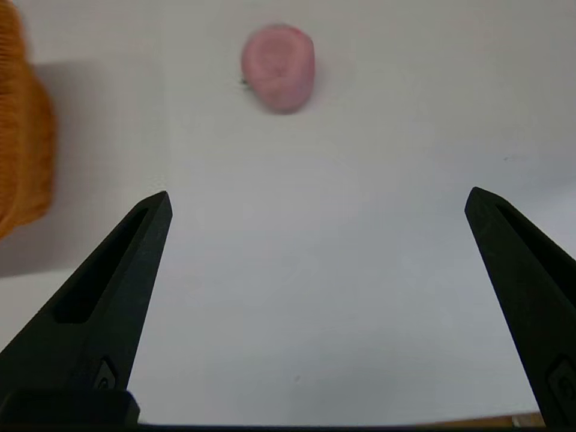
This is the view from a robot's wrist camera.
The point at (362, 334) is how far from the camera? Use meters. Roughly 0.323m.
what is distance of the peach at (278, 67) to the camera
Use meters. The peach at (278, 67) sits about 0.320m away.
From where this photo was taken, how far away is the point at (172, 38)? Use meters. That's 0.369m.
